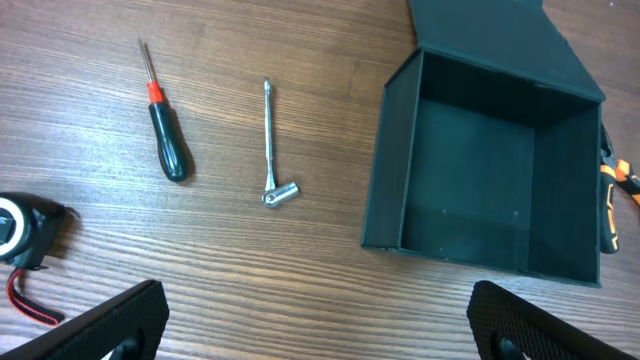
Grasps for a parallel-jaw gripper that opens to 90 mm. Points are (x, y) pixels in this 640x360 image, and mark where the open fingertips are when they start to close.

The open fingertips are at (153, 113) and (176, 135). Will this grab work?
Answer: No

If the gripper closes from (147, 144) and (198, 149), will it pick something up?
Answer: Yes

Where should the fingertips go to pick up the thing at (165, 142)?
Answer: [[139, 114], [180, 102]]

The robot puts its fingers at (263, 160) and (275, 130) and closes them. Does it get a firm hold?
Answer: No

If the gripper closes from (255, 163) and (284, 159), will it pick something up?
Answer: Yes

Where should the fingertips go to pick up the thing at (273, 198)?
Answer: [[254, 142], [283, 143]]

